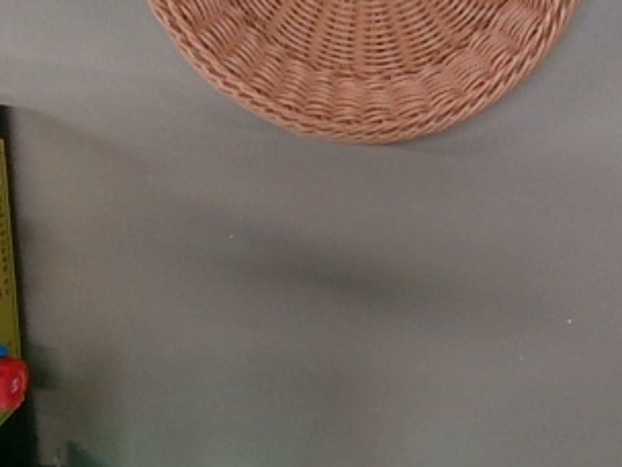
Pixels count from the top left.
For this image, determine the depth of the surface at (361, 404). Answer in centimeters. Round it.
Looks like 67 cm.
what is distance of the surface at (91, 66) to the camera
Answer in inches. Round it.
Somewhere near 24 in.
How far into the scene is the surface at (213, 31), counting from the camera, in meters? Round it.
Roughly 0.54 m.
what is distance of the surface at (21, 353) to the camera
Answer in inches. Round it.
I'd estimate 28 in.
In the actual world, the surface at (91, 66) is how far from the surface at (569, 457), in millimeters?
About 492 mm apart.
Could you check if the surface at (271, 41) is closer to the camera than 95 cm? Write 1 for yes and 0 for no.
1
